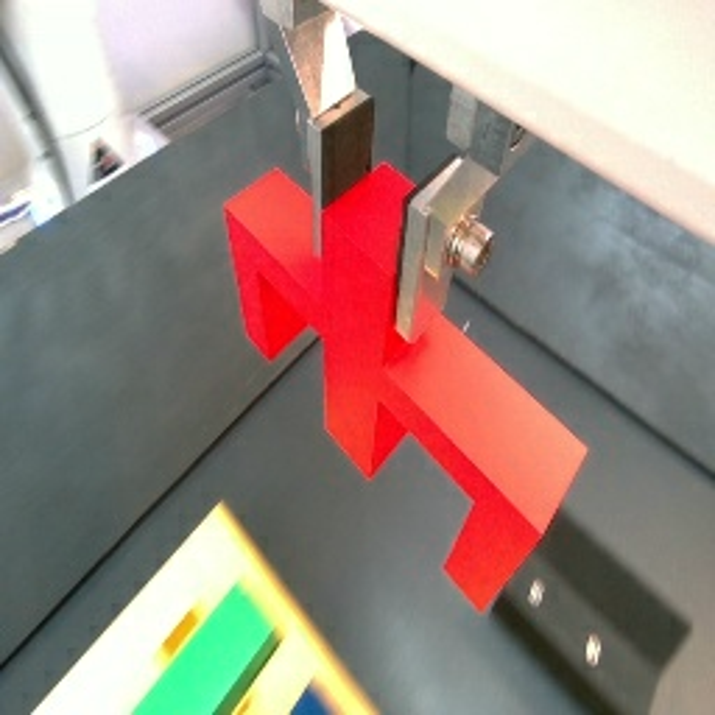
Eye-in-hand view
**Question:** Which of pixel (512,462) or pixel (473,40) is the shorter distance from the camera?
a. pixel (512,462)
b. pixel (473,40)
**Answer:** b

**Question:** From this vantage point, how far off is pixel (68,624)?
a. 19.3 cm
b. 36.6 cm
c. 69.5 cm
d. 10.2 cm
**Answer:** b

**Question:** How far is it from pixel (512,462) over to pixel (85,384)?
a. 36.8 cm
b. 19.5 cm
**Answer:** a

**Question:** Which one is closer up, pixel (258,208) or pixel (85,384)?
a. pixel (85,384)
b. pixel (258,208)
**Answer:** b

**Question:** Would you say pixel (65,613) is behind pixel (107,113), depth-wise, from the camera's view?
a. Yes
b. No
**Answer:** b

**Question:** how far between pixel (107,113) and pixel (65,613)
a. 74.6 cm
b. 38.4 cm
c. 19.7 cm
d. 10.1 cm
**Answer:** b

